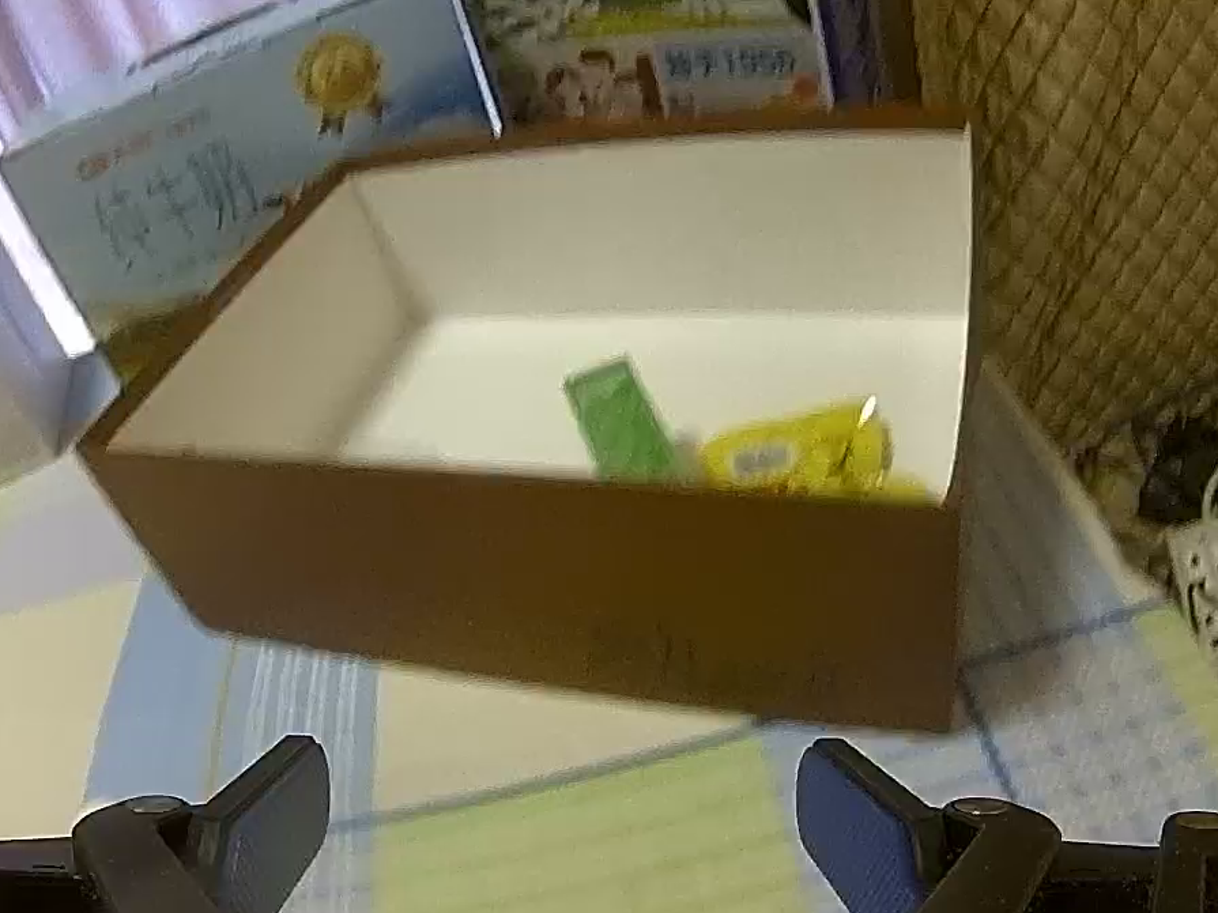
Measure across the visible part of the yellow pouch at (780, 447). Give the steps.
Physical span ≈ 8.5 cm
Edge pixels: (698, 447), (893, 447)
Span in the image = 893 - 698 = 195 px
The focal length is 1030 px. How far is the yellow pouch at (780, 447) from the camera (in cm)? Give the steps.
Distance = focal length × physical span / span in the image = 1030 × 8.5 / 195 = 44.9 cm
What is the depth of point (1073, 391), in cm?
74.7
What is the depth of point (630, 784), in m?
0.353
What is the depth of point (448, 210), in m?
0.539
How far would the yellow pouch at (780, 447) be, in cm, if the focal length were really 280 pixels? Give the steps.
Distance = focal length × physical span / span in the image = 280 × 8.5 / 195 = 12.2 cm
